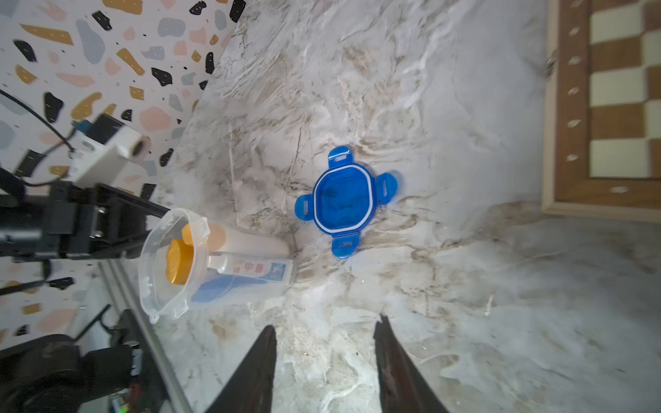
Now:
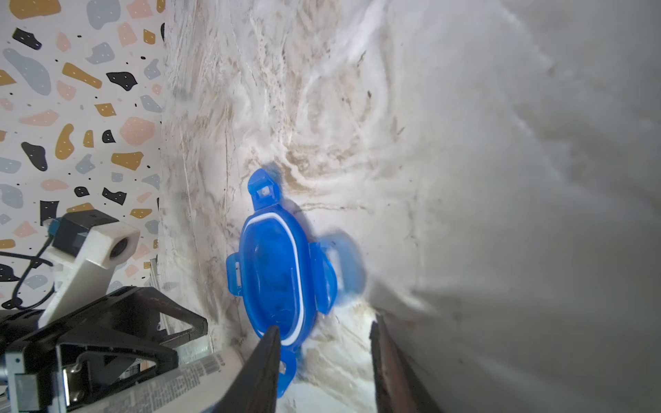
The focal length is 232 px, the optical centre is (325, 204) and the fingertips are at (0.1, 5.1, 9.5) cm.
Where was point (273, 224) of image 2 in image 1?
[349, 172]
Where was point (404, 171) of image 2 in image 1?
[426, 145]
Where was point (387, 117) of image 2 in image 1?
[420, 128]
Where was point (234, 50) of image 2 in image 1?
[319, 88]
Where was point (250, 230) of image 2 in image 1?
[327, 177]
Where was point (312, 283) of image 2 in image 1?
[376, 194]
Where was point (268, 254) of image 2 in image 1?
[336, 191]
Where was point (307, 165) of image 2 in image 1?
[375, 145]
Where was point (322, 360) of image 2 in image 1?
[376, 232]
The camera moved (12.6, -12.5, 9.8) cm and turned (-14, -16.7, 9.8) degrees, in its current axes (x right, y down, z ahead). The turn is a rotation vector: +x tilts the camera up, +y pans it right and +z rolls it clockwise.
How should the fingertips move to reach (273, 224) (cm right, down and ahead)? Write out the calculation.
In image 1: (349, 172)
Lens distortion: small
Without the rotation = (349, 172) rotated by (14, 16.7, -9.8) degrees = (414, 95)
Shift in x = 414 - 273 = 141 px
Pixels from centre = 414 - 325 = 89 px
Depth = (focal length · move right - pixels from centre · move ahead) / shift = (232 · 12.6 - 89 · 9.8) / 141 = (2923.2 - 872.2) / 141 = 2051 / 141 = 14.5 cm
Right of the camera = (x - centre x) · depth / focal length = (273 - 325) · 14.5 / 232 = -3.2 cm
Down from the camera = (y - centre y) · depth / focal length = (224 - 204) · 14.5 / 232 = 1.2 cm
Offset = (right, down, depth) - fingertips = (-3.2, 1.2, 14.5) - (0.1, 5.1, 9.5) = (-3.3, -3.9, 5.0) cm
Is that point where the fingertips would close? no
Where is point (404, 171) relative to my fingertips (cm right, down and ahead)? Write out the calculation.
In image 1: (426, 145)
Lens distortion: small
Without the rotation = (426, 145) rotated by (14, 16.7, -9.8) degrees = (519, 28)
Shift in y = 28 - 171 = -143 px
Pixels from centre = 28 - 204 = -176 px
Depth = (focal length · move down - pixels from centre · move ahead) / shift = (232 · (-12.5) - (-176) · 9.8) / (-143) = (-2900 - (-1724.8)) / (-143) = -1175.2 / (-143) = 8.2 cm
Right of the camera = (x - centre x) · depth / focal length = (404 - 325) · 8.2 / 232 = 2.8 cm
Down from the camera = (y - centre y) · depth / focal length = (171 - 204) · 8.2 / 232 = -1.2 cm
Offset = (right, down, depth) - fingertips = (2.8, -1.2, 8.2) - (0.1, 5.1, 9.5) = (2.7, -6.3, -1.3) cm
Is that point where the fingertips would close? no
